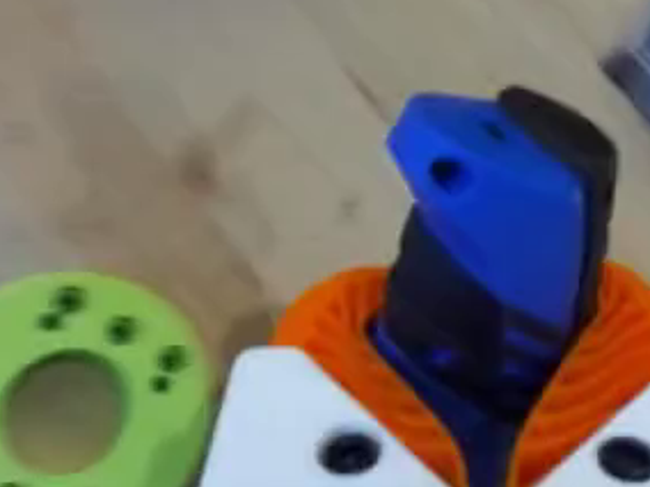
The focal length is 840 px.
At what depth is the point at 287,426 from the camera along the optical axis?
14.8 cm

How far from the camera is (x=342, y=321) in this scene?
0.17 metres

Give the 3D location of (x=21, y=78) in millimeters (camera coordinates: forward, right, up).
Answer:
(314, -105, 58)

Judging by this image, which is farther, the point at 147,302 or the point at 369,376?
the point at 147,302

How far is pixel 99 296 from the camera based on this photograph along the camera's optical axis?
285 mm

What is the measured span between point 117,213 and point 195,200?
0.094 ft

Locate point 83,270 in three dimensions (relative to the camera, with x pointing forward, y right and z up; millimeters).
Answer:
(307, -82, -9)

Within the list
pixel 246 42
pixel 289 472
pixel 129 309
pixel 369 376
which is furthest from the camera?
pixel 246 42

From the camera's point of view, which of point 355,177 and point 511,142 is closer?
point 511,142

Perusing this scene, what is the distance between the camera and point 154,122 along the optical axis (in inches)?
12.95

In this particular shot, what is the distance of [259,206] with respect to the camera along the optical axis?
0.34m

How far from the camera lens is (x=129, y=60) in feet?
1.09

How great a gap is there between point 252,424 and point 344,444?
0.02m

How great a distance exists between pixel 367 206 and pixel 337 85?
0.06 metres

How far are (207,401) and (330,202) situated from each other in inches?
3.94

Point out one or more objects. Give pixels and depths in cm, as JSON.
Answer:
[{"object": "screwdriver", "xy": [497, 261], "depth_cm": 15.8}]

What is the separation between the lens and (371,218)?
0.36 metres

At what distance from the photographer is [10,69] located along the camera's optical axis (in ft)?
1.03
